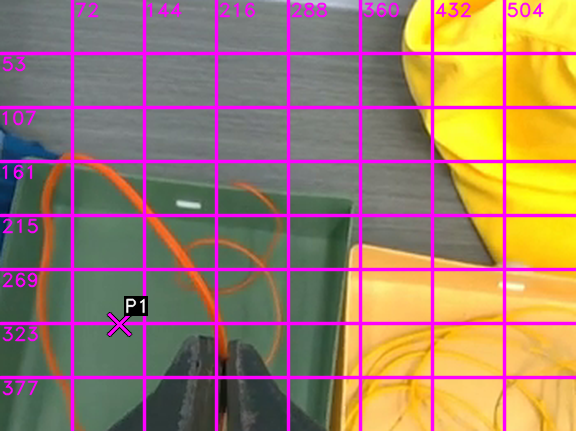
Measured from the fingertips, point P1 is 25.3 centimeters away.
